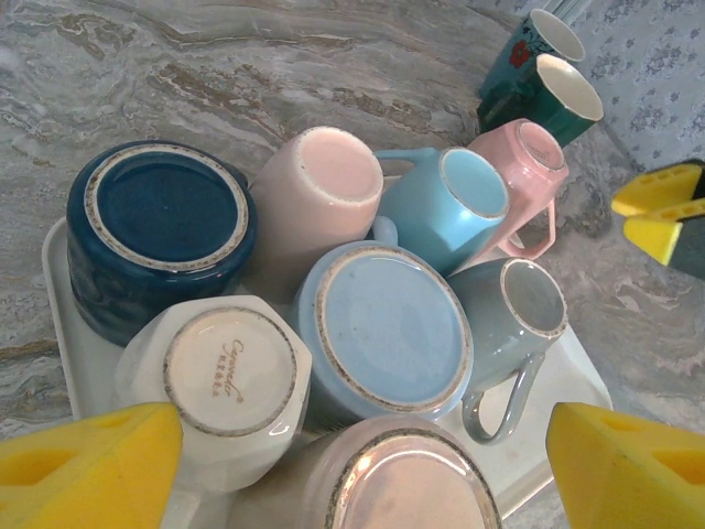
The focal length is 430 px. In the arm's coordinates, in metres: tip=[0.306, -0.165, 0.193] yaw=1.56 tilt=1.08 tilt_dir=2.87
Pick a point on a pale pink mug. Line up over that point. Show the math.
Pale pink mug: pixel (408, 497)
Spot straight below the gripper: (270, 473)
Error right in the picture ≈ 0.045 m
Error up in the picture ≈ -0.009 m
Picture right, in the arm's axes = (cos(yaw), sin(yaw)) = (cos(1.56), sin(1.56)) = (0.011, 1.000)
Picture up, in the arm's axes = (-sin(yaw), cos(yaw)) = (-1.000, 0.011)
Move = error right * picture right + error up * picture up = 0.045 * (0.011, 1.000) + (-0.009) * (-1.000, 0.011) = (0.009, 0.045) m
Target = tip + move = (0.306, -0.165) + (0.009, 0.045) = (0.315, -0.120) m
Length of the move = sqrt(0.009^2 + 0.045^2) = 0.046 m
Lined up before the move (within 0.02 m)? 0.046 >= 0.02, so no
